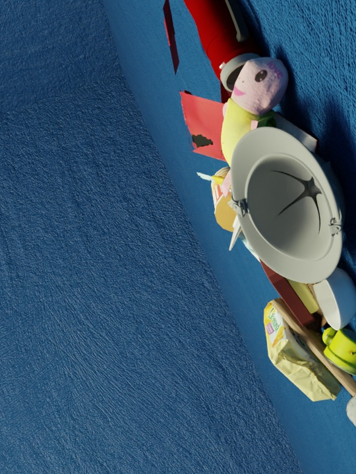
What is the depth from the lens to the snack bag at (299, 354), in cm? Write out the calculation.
Edges: (263, 310), (336, 398)
Actual size across the view ≈ 23.2 cm
Size in pixels = √((336 - 263)² + (398 - 310)²) = 114 px
Focal length ≈ 600 px
Depth = focal length × actual size / size in pixels = 600 × 23.2 / 114 = 122.1 cm
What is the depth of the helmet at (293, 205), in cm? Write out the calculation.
Edges: (271, 127), (301, 282)
Actual size across the view ≈ 23.9 cm
Size in pixels = √((301 - 271)² + (282 - 127)²) = 158 px
Depth = focal length × actual size / size in pixels = 600 × 23.9 / 158 = 90.8 cm
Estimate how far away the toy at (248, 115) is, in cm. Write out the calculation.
Edges: (278, 59), (227, 163)
Actual size across the view ≈ 18.5 cm
Size in pixels = √((278 - 227)² + (163 - 59)²) = 116 px
Depth = focal length × actual size / size in pixels = 600 × 18.5 / 116 = 95.7 cm
